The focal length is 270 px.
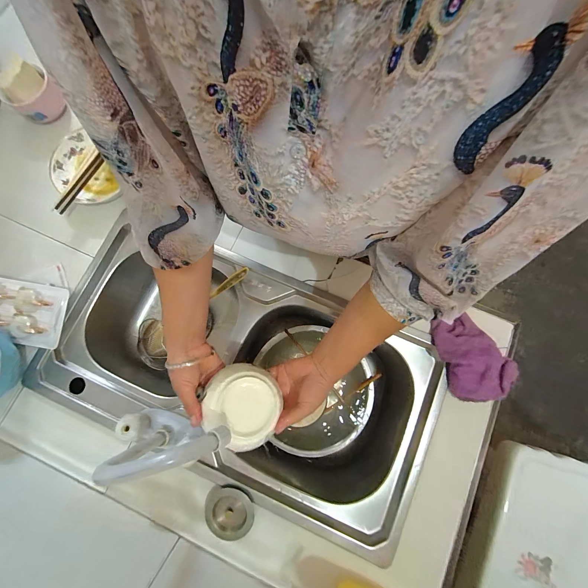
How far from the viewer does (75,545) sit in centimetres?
43.6

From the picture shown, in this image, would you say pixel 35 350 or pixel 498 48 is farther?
pixel 35 350

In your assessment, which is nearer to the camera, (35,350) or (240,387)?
(240,387)

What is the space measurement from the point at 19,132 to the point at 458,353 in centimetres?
108.5

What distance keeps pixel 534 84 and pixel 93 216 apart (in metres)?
0.73

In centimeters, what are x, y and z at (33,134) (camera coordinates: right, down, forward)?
(-63.1, -38.6, 65.1)

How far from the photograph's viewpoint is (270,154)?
216mm

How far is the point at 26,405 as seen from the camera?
0.52 metres

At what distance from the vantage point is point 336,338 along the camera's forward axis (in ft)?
1.27

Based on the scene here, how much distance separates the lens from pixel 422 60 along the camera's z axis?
0.14 meters

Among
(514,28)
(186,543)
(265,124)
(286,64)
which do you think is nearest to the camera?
(514,28)

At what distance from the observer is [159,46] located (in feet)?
0.54

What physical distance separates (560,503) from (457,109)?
0.81 meters

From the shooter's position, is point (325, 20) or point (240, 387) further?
point (240, 387)

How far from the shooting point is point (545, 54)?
0.414 feet

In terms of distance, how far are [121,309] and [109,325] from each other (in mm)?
42

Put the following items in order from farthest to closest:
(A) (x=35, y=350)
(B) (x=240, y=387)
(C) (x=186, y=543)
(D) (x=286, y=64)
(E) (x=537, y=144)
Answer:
1. (A) (x=35, y=350)
2. (C) (x=186, y=543)
3. (B) (x=240, y=387)
4. (D) (x=286, y=64)
5. (E) (x=537, y=144)

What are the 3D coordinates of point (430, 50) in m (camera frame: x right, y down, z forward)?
(0.067, -0.120, 0.132)

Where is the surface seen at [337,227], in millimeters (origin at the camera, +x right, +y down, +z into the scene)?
(43, -65, 265)

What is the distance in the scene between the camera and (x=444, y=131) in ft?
0.55

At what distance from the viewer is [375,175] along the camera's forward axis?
7.96 inches

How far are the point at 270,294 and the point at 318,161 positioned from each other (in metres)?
0.36

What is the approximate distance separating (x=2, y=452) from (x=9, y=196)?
554 mm
